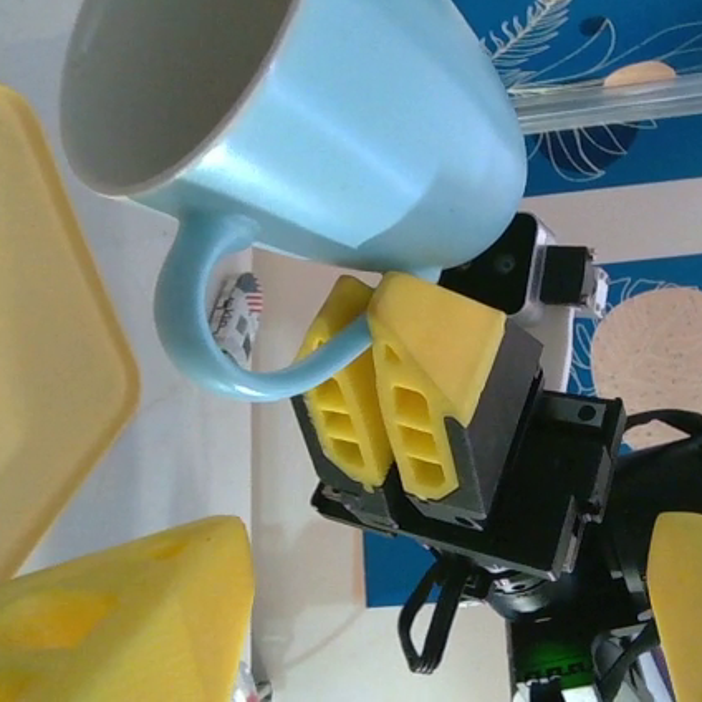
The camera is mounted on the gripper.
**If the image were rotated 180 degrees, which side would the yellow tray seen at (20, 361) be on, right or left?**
Right

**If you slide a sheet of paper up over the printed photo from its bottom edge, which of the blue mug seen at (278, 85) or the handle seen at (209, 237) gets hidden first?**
The handle

